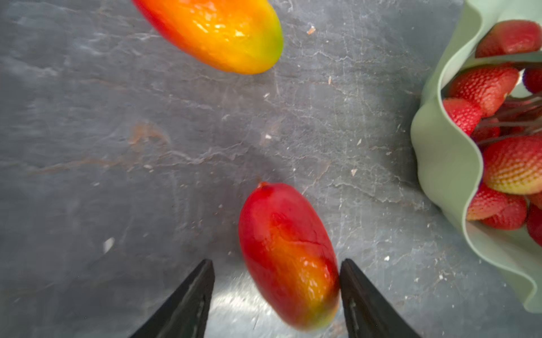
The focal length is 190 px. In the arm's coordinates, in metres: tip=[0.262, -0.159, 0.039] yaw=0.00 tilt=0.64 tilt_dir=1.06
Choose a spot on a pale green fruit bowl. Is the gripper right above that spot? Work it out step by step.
Pale green fruit bowl: at (450, 166)
Spot straight below the gripper: (272, 272)
Offset right in the picture ≈ 0.111 m
Offset up in the picture ≈ 0.051 m
Picture right, in the arm's axes = (cos(yaw), sin(yaw)) = (cos(0.00), sin(0.00)) = (1.000, 0.000)
Picture up, in the arm's axes = (-sin(yaw), cos(yaw)) = (0.000, 1.000)
Move = offset right × picture right + offset up × picture up = 0.111 × (1.000, 0.000) + 0.051 × (0.000, 1.000) = (0.111, 0.051) m
Target = tip + move = (0.262, -0.159) + (0.111, 0.051) = (0.373, -0.108) m
Length of the move = √(0.111² + 0.051²) = 0.122 m
Lined up (within 0.02 m)? 0.122 ≥ 0.02, so no
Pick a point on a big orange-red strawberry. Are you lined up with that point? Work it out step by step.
Big orange-red strawberry: at (484, 85)
Spot straight below the gripper: (272, 272)
Offset right in the picture ≈ 0.166 m
Offset up in the picture ≈ 0.110 m
Picture right, in the arm's axes = (cos(yaw), sin(yaw)) = (cos(0.00), sin(0.00)) = (1.000, 0.000)
Picture up, in the arm's axes = (-sin(yaw), cos(yaw)) = (0.000, 1.000)
Move = offset right × picture right + offset up × picture up = 0.166 × (1.000, 0.000) + 0.110 × (0.000, 1.000) = (0.166, 0.110) m
Target = tip + move = (0.262, -0.159) + (0.166, 0.110) = (0.428, -0.049) m
Length of the move = √(0.166² + 0.110²) = 0.199 m
Lined up (within 0.02 m)? 0.199 ≥ 0.02, so no
